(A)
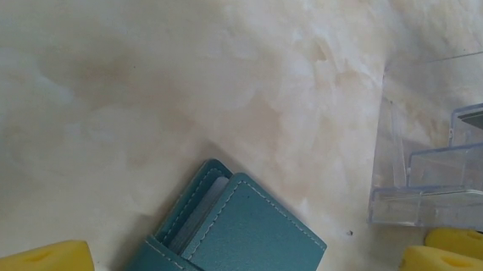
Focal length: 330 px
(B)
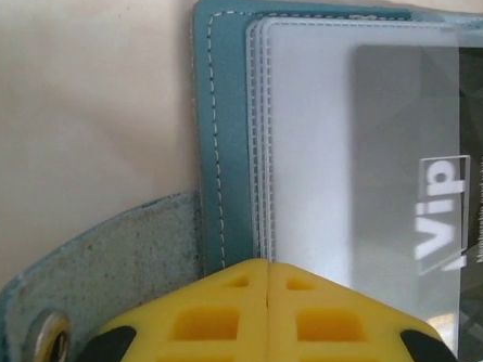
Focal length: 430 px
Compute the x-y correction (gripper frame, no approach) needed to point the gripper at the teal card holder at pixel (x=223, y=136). Left 9 mm; up 32 mm
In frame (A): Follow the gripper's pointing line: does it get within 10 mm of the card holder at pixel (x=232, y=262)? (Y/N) N
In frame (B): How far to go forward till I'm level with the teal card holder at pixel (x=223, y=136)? 10 mm
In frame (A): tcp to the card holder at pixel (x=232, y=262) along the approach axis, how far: 29 mm
